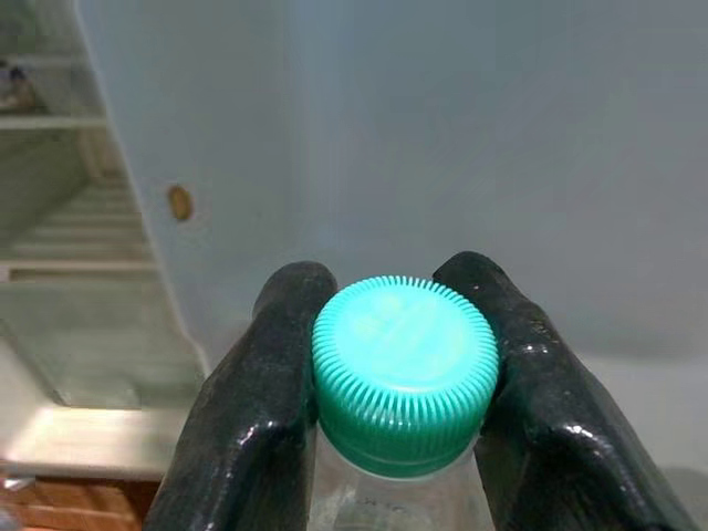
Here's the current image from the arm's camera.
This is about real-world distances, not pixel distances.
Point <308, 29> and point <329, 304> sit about 15cm from each other.
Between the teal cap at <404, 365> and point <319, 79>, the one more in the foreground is the teal cap at <404, 365>.
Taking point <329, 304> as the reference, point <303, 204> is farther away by 14cm.
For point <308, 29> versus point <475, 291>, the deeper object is point <308, 29>.
